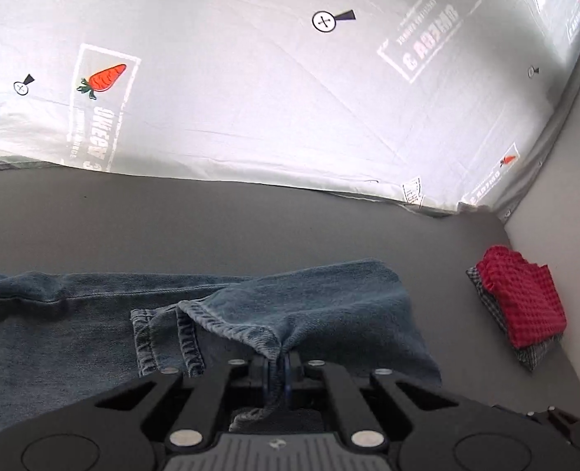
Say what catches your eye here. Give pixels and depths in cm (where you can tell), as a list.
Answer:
- white sheet (257, 92): 35.8 cm
- jeans (318, 306)

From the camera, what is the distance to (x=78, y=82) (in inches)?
11.01

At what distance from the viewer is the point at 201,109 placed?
1.184ft

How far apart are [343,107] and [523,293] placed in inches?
17.50

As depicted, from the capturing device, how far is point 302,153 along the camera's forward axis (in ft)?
1.511

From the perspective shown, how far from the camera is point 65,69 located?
0.259 meters

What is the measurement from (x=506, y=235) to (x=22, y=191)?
101.9cm

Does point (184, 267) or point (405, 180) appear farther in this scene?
point (405, 180)

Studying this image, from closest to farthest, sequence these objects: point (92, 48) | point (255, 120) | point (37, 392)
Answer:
1. point (37, 392)
2. point (92, 48)
3. point (255, 120)

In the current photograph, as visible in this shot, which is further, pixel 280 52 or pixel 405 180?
pixel 405 180

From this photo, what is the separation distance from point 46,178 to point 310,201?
0.429 m

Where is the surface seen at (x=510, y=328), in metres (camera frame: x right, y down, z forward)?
(0.376, 0.142, 0.404)

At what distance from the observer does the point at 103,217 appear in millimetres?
333

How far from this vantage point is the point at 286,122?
0.405 m

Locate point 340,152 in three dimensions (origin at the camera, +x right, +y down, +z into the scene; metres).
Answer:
(0.080, -0.133, 0.474)

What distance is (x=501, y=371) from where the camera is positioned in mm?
365

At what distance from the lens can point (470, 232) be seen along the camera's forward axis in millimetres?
662

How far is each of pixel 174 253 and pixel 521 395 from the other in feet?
1.813
